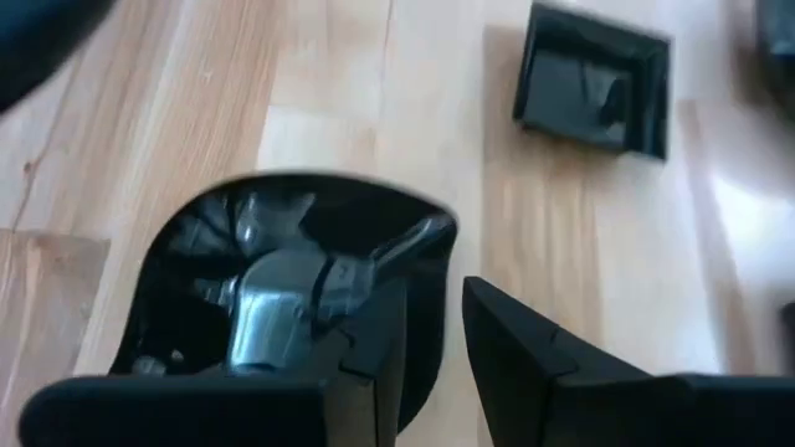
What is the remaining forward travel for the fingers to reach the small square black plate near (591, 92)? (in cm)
8.1
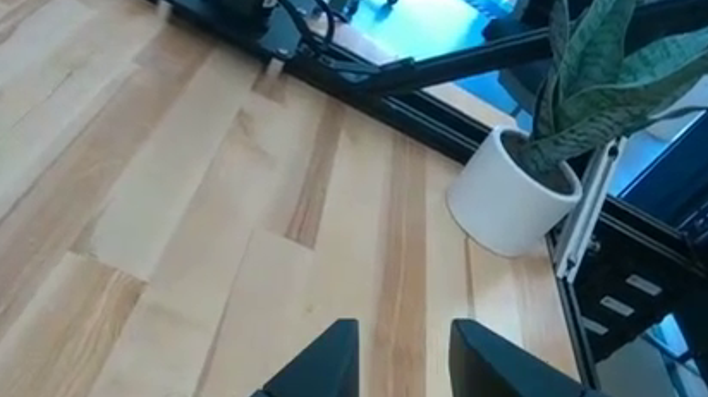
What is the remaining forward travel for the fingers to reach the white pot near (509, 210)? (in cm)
35.5
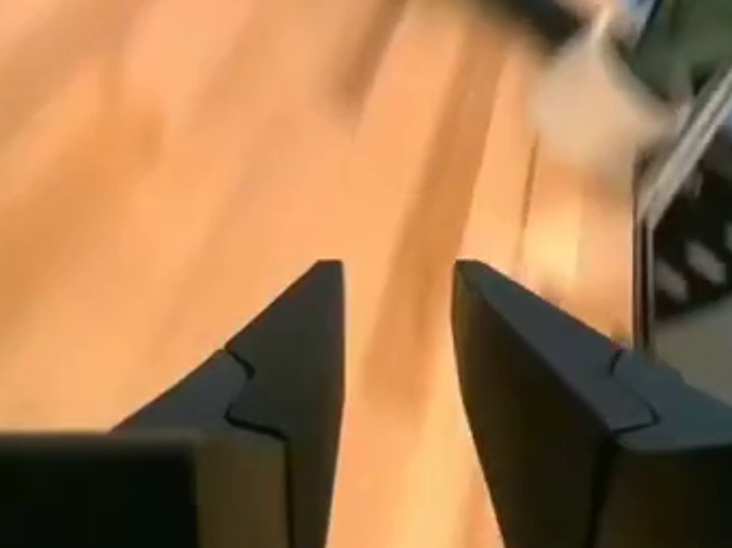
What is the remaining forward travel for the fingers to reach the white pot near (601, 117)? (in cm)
37.3
